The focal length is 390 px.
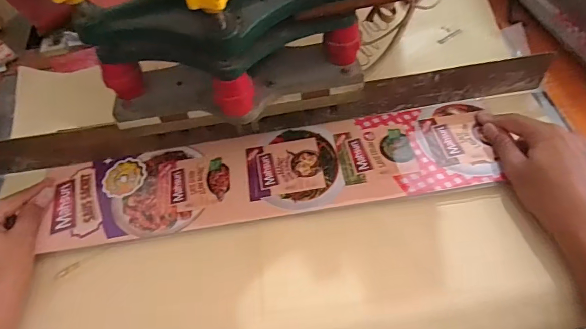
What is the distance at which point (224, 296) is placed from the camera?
1.286 ft

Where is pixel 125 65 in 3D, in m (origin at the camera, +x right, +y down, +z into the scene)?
(-0.169, -0.100, 0.396)

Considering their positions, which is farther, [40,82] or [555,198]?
[40,82]

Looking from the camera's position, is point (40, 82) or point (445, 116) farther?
point (40, 82)

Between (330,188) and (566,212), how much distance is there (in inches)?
9.09

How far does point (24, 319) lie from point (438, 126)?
0.503 metres

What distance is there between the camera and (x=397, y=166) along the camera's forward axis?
1.464 ft

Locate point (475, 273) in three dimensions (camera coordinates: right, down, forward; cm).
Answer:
(18.4, 11.0, 38.8)

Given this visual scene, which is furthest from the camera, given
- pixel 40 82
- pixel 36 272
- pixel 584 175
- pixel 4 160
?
pixel 40 82

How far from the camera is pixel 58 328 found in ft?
1.260

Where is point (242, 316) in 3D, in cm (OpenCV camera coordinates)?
(-5.1, 15.2, 38.4)

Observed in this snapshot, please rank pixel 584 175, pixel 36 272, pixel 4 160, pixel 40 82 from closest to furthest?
pixel 584 175 < pixel 36 272 < pixel 4 160 < pixel 40 82

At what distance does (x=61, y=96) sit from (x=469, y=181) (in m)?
0.561

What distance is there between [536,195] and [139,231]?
0.418 metres

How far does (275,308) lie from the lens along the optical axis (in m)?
0.388

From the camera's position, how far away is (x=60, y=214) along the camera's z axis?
45.1cm

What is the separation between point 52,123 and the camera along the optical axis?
55.3 cm

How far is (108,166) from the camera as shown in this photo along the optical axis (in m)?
0.492

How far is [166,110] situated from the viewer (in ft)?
1.342

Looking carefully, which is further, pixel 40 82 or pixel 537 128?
pixel 40 82

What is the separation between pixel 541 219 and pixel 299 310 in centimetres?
26.0

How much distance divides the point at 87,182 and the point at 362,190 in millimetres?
336

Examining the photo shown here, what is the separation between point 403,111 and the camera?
499mm
